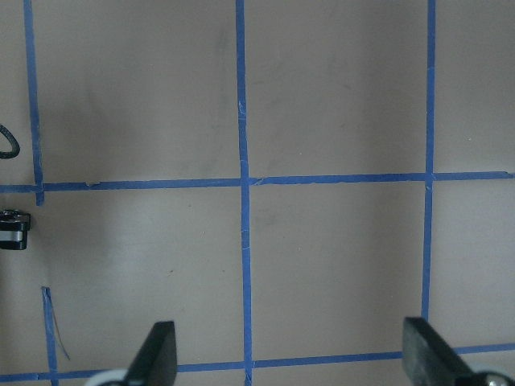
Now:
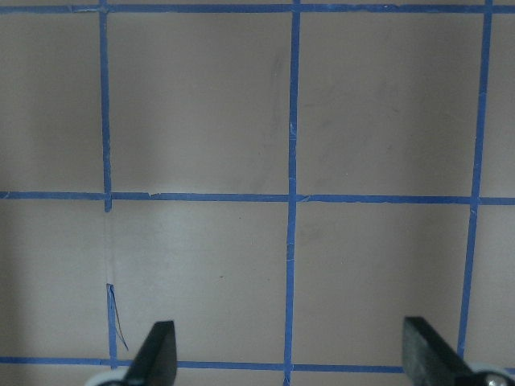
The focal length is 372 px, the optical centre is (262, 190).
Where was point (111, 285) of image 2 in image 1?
[47, 289]
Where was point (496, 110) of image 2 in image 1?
[445, 84]
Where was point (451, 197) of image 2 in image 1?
[406, 174]
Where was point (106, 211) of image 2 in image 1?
[38, 204]
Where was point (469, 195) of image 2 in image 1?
[424, 171]
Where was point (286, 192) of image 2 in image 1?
[238, 175]
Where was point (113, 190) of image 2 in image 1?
[44, 181]
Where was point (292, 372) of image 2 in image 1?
[253, 370]
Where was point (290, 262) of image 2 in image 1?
[246, 250]
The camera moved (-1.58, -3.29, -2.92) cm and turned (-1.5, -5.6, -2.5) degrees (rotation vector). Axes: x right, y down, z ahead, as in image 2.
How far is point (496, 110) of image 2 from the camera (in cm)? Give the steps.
Same point in image 1: (445, 84)
Lens distortion: small
Corrected for the turn = (445, 84) rotated by (1.5, 5.6, 2.5) degrees = (499, 77)
Parallax in y = 77 − 110 = -33 px
Pixels from centre = 77 − 190 = -113 px
Depth = (focal length × move down − pixels from centre × move ahead) / parallax = (372 × (-3.29) − (-113) × (-2.92)) / (-33) = (-1223.88 − 329.96) / (-33) = -1553.84 / (-33) = 47.1 cm
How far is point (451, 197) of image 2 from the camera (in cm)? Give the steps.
Same point in image 1: (406, 174)
Lens distortion: small
Corrected for the turn = (406, 174) rotated by (1.5, 5.6, 2.5) degrees = (451, 171)
Parallax in y = 171 − 197 = -26 px
Pixels from centre = 171 − 190 = -19 px
Depth = (focal length × move down − pixels from centre × move ahead) / parallax = (372 × (-3.29) − (-19) × (-2.92)) / (-26) = (-1223.88 − 55.48) / (-26) = -1279.36 / (-26) = 49.2 cm
